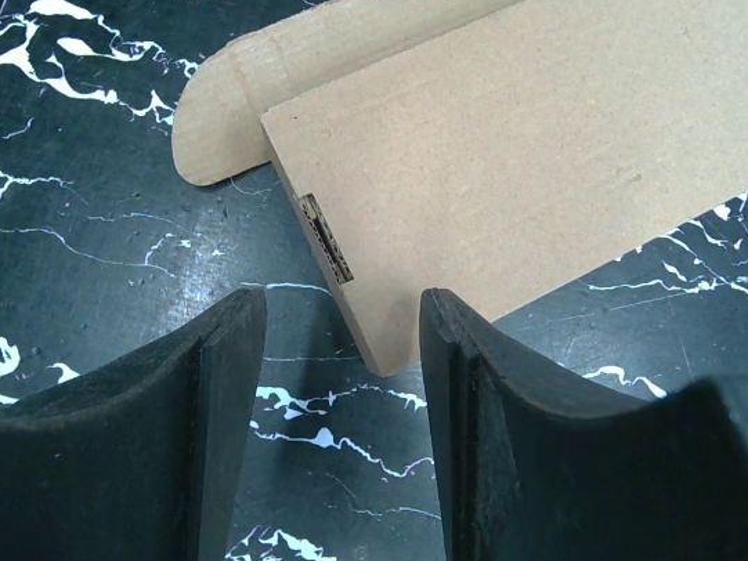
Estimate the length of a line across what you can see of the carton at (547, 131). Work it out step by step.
Real span ≈ 9.0 cm
Endpoints: (492, 13), (608, 260)
Apparent span = √((608 - 492)² + (260 - 13)²) = 273 px
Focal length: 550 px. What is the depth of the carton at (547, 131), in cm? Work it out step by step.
Depth = focal length · real span / apparent span = 550 · 9.0 / 273 = 18.1 cm
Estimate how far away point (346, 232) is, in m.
0.168
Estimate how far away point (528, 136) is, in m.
0.177
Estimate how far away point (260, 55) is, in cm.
20.6
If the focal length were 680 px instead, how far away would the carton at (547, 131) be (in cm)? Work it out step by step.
Depth = focal length · real span / apparent span = 680 · 9.0 / 273 = 22.4 cm
